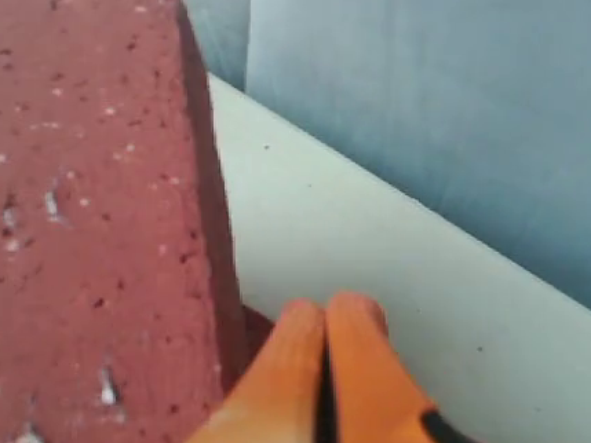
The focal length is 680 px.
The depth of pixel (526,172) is 27.3cm.
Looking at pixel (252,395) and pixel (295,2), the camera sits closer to pixel (252,395).
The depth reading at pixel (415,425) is 8.0cm.
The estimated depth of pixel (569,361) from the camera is 27.0cm.
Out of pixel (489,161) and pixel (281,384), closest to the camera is pixel (281,384).
